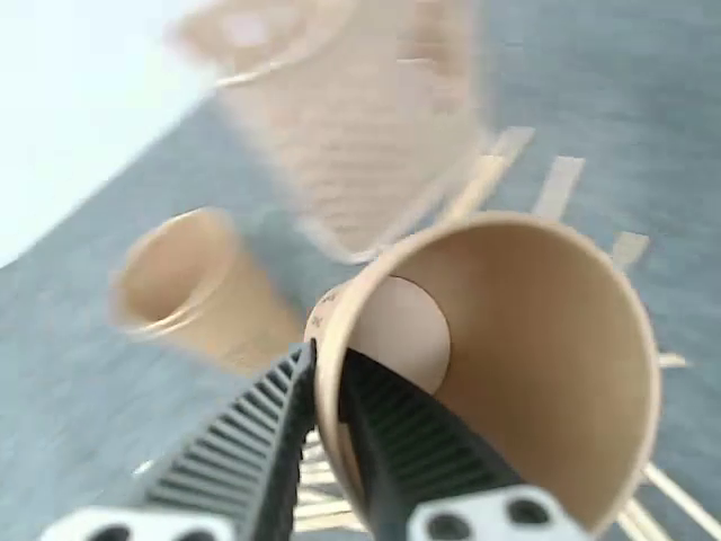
Input: Tell me the distance between the basket at (x=348, y=124) and the cup at (x=531, y=339). (in millimetres) A rough figure will do.
Output: roughly 156mm
Input: What is the Euclidean distance between point (x=699, y=436) and point (x=140, y=51)? (in millimetres) A rough figure will do.
Output: roughly 475mm
Input: How far does point (x=699, y=436) lie from the point of view of this shot? (in millimetres) A rough figure will do.
Output: roughly 239mm
Input: Work out how far the cup at (x=531, y=339) is from the camera's viewpoint. (in millimetres) A rough figure will do.
Output: roughly 152mm
Input: Quick check: how far is point (x=330, y=116) from point (x=159, y=105)? (in millimetres) A rough figure will do.
Output: roughly 284mm
Input: What is the depth value of point (x=140, y=51)? (in millimetres) A rough figure will do.
Output: roughly 432mm
